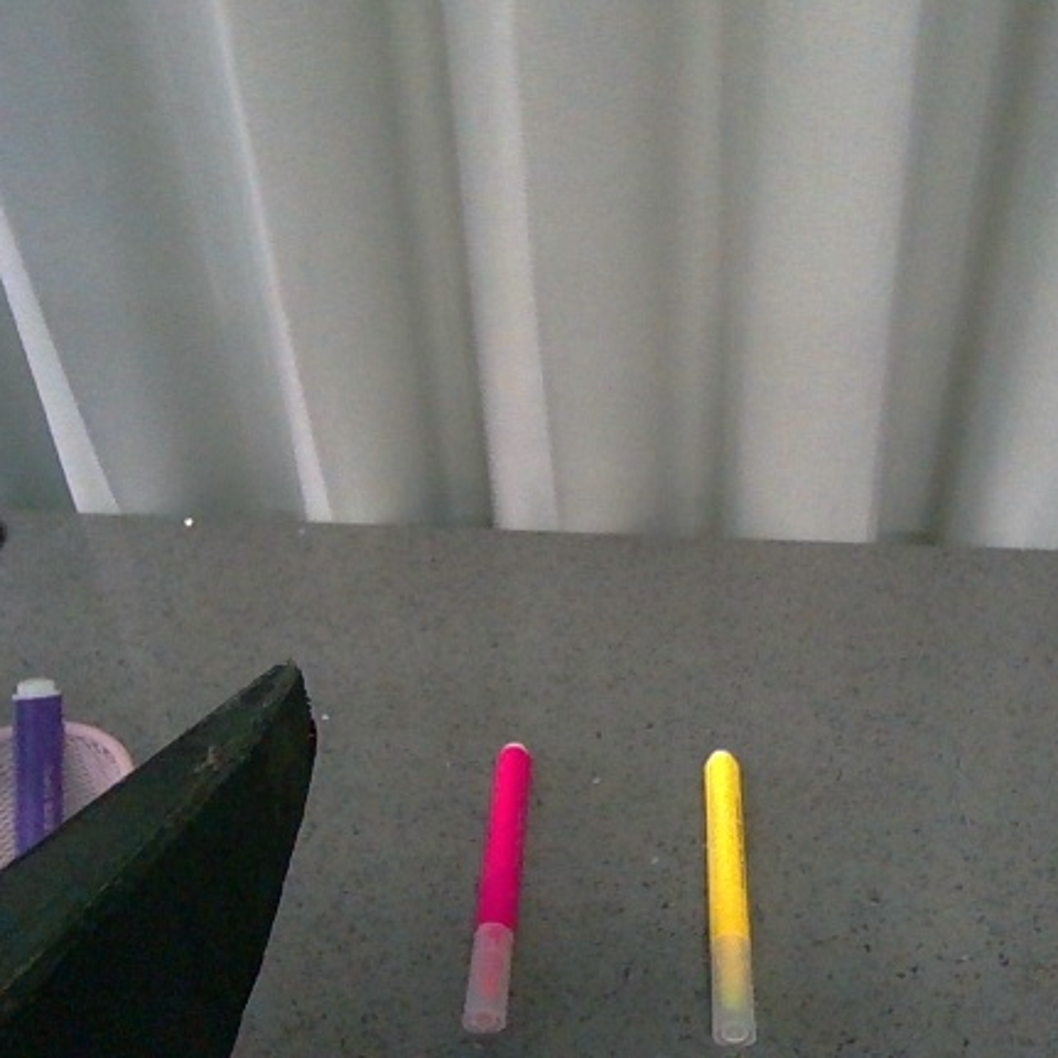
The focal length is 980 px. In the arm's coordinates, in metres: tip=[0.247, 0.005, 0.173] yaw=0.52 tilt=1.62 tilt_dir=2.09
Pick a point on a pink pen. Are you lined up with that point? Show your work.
Pink pen: pixel (514, 764)
Spot straight below the gripper: below the picture
Gap right in the picture: about -0.064 m
Gap up in the picture: about 0.269 m
Picture right, in the arm's axes = (cos(yaw), sin(yaw)) = (cos(0.52), sin(0.52)) = (0.868, 0.497)
Picture up, in the arm's axes = (-sin(yaw), cos(yaw)) = (-0.497, 0.868)
Move = gap right * picture right + gap up * picture up = -0.064 * (0.868, 0.497) + 0.269 * (-0.497, 0.868) = (-0.189, 0.202) m
New position = tip + move = (0.247, 0.005) + (-0.189, 0.202) = (0.058, 0.207) m
Length of the move = sqrt((-0.189)^2 + 0.202^2) = 0.277 m
Lined up (within 0.02 m)? 0.277 >= 0.02, so no
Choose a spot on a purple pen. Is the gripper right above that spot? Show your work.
Purple pen: pixel (40, 720)
Spot straight below the gripper: below the picture
Gap right in the picture: about -0.216 m
Gap up in the picture: about 0.187 m
Picture right, in the arm's axes = (cos(yaw), sin(yaw)) = (cos(0.52), sin(0.52)) = (0.868, 0.497)
Picture up, in the arm's axes = (-sin(yaw), cos(yaw)) = (-0.497, 0.868)
Move = gap right * picture right + gap up * picture up = -0.216 * (0.868, 0.497) + 0.187 * (-0.497, 0.868) = (-0.280, 0.055) m
New position = tip + move = (0.247, 0.005) + (-0.280, 0.055) = (-0.033, 0.060) m
Length of the move = sqrt((-0.280)^2 + 0.055^2) = 0.285 m
Lined up (within 0.02 m)? 0.285 >= 0.02, so no
